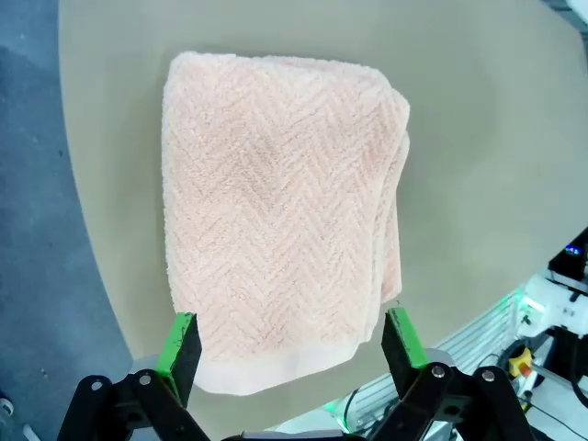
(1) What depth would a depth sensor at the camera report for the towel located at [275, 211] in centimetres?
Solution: 23 cm
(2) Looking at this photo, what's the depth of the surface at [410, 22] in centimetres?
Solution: 32 cm
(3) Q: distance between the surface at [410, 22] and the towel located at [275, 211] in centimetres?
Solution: 28 cm
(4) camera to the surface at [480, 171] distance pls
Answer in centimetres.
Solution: 42 cm
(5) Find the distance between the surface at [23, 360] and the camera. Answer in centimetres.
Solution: 96 cm
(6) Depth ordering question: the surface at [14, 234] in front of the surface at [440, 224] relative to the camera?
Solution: No
